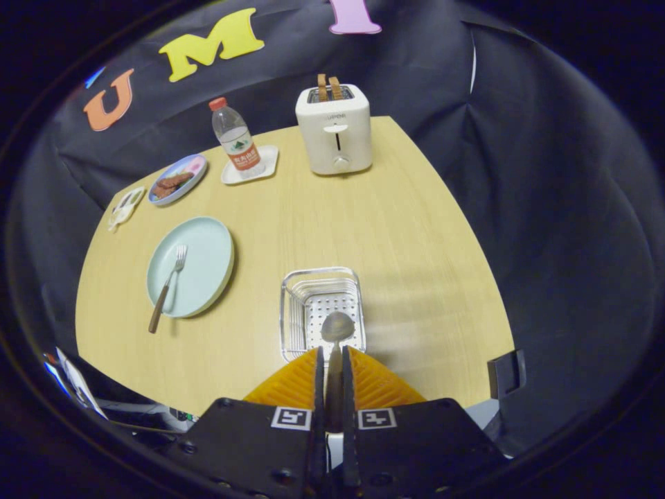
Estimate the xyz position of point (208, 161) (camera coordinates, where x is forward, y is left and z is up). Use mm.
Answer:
(549, 376, 306)

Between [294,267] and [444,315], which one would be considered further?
[294,267]

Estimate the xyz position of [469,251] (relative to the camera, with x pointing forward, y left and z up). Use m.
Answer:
(0.311, -0.220, -0.002)

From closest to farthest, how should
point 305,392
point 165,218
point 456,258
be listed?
1. point 305,392
2. point 456,258
3. point 165,218

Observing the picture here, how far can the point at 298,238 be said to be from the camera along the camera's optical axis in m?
0.360

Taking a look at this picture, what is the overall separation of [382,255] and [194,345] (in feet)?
1.116

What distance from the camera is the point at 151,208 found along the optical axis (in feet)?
1.576

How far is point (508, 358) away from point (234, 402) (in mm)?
334

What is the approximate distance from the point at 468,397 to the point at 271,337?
29.2 centimetres

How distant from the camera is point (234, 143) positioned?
357 millimetres

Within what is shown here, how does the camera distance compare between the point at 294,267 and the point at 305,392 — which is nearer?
the point at 305,392

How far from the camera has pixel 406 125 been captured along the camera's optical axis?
0.695 metres

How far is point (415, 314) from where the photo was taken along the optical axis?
10.62 inches

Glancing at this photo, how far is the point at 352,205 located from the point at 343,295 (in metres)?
0.186

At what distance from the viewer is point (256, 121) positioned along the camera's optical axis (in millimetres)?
634

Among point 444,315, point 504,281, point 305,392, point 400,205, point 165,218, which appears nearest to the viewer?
point 305,392

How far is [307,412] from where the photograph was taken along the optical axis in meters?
0.060

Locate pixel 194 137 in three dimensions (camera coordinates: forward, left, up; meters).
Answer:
(0.615, 0.523, 0.488)

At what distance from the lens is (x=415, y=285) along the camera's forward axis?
29.3cm

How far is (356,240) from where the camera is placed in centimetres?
34.6

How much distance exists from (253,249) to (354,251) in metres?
0.167

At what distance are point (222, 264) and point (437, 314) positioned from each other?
33.9 cm
